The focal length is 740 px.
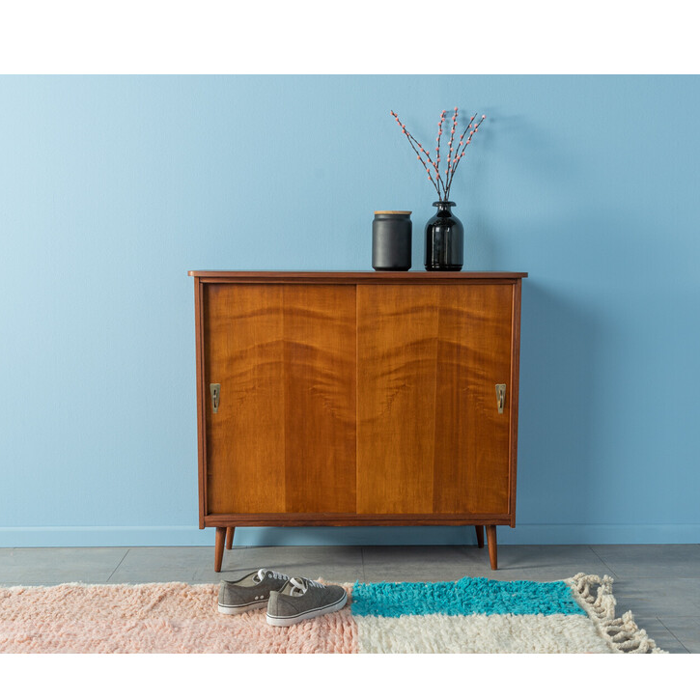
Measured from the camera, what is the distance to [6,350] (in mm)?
2662

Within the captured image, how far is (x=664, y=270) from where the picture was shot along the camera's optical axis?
267 cm

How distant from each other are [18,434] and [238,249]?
1.05 m

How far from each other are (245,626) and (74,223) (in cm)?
152

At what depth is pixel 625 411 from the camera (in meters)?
2.70

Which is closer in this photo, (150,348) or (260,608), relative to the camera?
(260,608)

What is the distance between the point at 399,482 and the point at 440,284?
64 centimetres

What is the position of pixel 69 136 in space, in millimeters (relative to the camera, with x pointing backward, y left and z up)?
(-2612, 986, 749)

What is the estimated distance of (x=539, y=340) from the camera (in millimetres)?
2671

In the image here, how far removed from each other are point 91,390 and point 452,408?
4.31 feet

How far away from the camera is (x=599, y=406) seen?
2.69 metres

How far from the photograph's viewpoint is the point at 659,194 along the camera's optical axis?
8.69 feet

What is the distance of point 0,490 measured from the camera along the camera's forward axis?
8.84 ft

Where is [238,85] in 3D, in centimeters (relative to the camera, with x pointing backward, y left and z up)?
(-259, 39, 92)

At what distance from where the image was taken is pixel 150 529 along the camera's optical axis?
8.83ft

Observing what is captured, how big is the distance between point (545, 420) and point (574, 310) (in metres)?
0.42

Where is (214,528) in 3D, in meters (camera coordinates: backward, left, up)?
(-2.67, 0.49, -0.65)

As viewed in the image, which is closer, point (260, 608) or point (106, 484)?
point (260, 608)

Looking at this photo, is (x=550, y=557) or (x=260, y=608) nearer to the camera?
(x=260, y=608)

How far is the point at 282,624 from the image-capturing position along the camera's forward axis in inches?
79.5

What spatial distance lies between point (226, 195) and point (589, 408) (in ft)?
5.01
